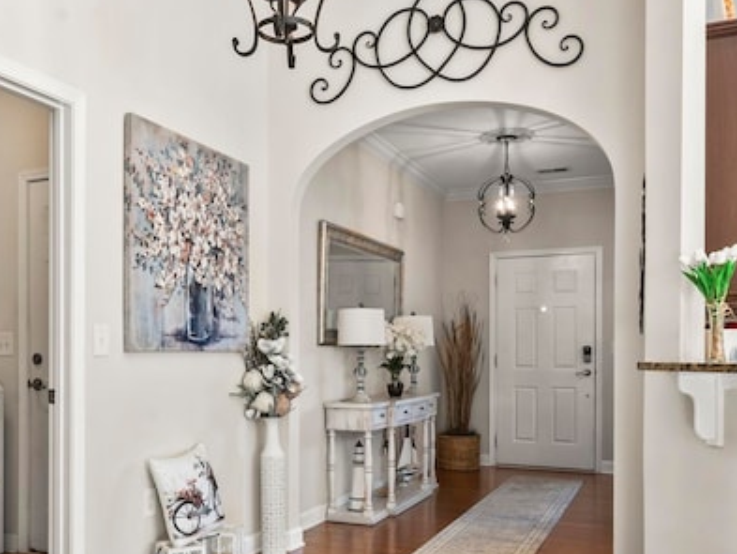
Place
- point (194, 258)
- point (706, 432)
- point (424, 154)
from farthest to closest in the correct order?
point (424, 154), point (194, 258), point (706, 432)

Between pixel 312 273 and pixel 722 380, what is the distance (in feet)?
9.62

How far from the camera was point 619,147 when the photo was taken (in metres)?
4.06

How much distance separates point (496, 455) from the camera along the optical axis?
8211 millimetres

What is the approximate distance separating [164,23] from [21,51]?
100 cm

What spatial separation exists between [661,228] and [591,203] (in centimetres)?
472

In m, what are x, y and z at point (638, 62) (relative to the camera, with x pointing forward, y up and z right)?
(4.03, 0.99, 1.25)

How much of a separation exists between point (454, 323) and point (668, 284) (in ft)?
16.1

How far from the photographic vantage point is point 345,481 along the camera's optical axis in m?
5.84

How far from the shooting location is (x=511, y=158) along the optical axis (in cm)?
730

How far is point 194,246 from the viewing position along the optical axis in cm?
393

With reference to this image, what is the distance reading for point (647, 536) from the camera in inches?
131

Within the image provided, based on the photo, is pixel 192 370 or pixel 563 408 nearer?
pixel 192 370

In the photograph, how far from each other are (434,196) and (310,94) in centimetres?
376

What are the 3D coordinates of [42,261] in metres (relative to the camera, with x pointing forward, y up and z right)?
(4.44, 0.08, -1.75)

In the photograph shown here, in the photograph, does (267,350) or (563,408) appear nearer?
(267,350)

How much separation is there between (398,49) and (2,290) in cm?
248

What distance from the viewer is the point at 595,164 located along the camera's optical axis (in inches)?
294

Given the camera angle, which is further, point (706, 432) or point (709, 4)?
point (709, 4)

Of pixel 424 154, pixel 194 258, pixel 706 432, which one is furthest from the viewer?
pixel 424 154

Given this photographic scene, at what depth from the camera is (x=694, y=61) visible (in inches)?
135

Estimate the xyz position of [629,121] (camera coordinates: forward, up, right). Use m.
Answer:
(4.04, 0.73, 1.21)

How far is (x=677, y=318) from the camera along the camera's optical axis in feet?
11.2
